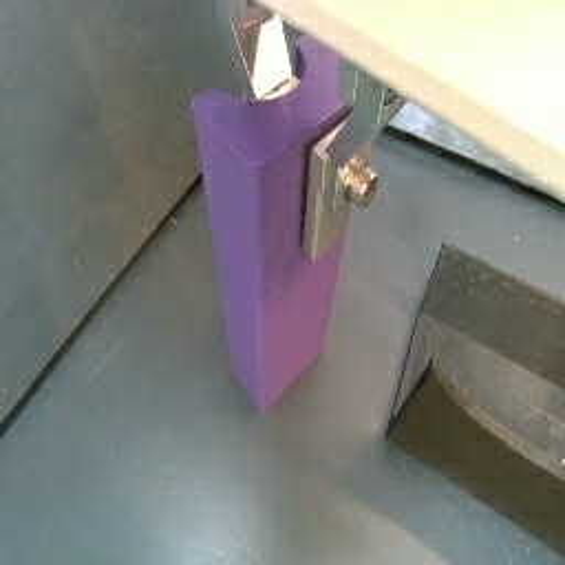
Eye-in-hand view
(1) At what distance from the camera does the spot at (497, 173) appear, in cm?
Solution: About 32.2cm.
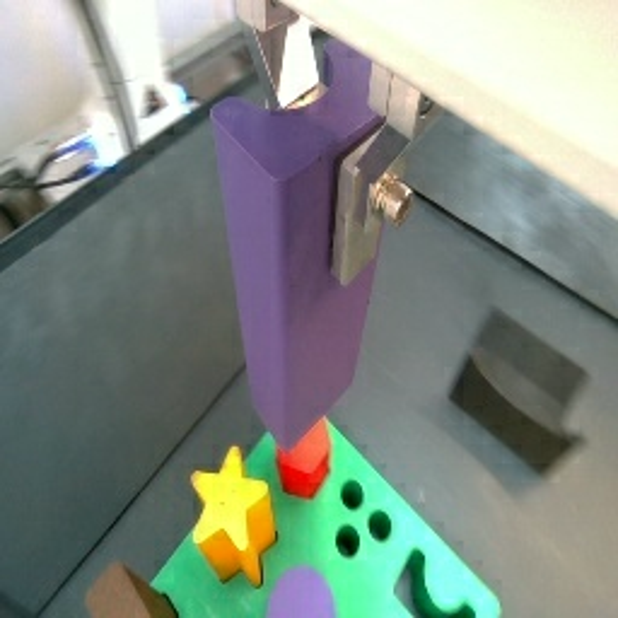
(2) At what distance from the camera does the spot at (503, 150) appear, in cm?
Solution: About 56.8cm.
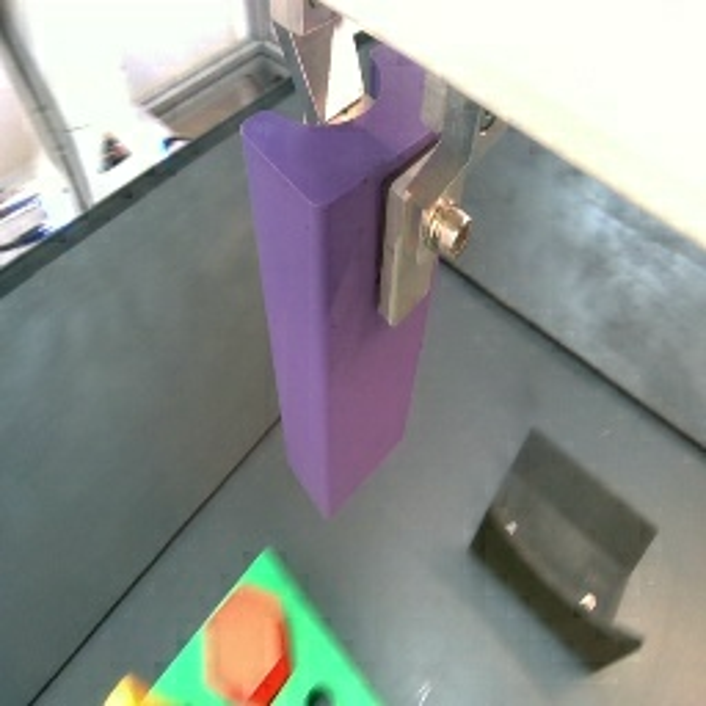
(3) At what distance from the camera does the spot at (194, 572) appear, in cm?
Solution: About 39.3cm.
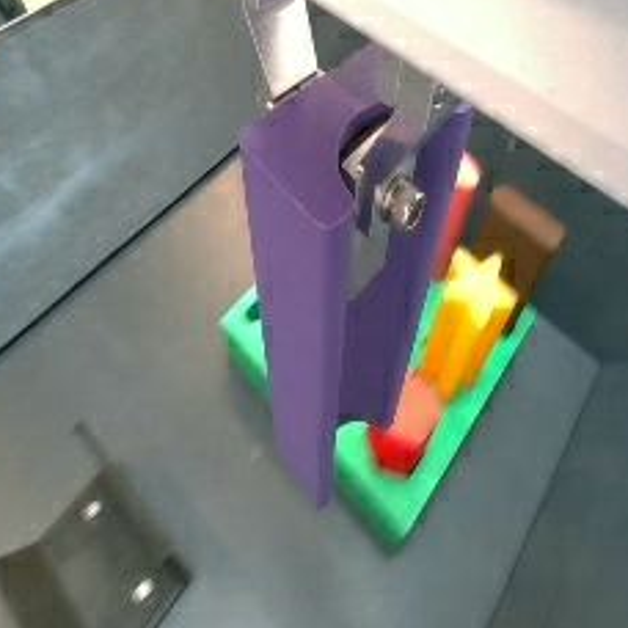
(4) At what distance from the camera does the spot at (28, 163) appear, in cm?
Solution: About 47.3cm.
